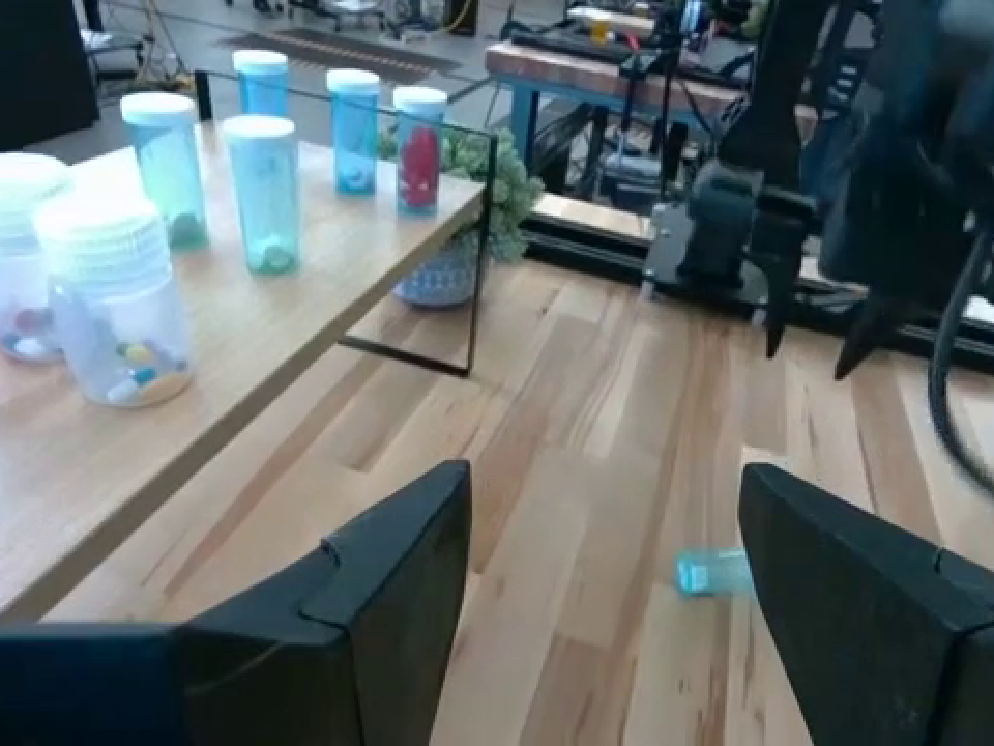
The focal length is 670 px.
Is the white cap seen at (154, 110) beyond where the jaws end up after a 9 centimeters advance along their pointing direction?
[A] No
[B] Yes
B
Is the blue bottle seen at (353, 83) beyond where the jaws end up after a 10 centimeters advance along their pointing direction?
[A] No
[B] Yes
B
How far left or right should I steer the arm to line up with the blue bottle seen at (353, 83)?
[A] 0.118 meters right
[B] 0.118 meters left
B
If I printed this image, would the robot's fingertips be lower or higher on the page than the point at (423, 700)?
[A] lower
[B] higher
B
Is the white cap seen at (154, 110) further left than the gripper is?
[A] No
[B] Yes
B
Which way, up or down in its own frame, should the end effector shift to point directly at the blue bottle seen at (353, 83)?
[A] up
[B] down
A
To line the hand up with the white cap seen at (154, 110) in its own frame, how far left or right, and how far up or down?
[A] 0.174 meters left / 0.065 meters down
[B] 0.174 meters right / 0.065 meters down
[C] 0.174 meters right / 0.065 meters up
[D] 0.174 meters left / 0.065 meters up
D
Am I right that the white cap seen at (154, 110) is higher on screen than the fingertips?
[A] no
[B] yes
B
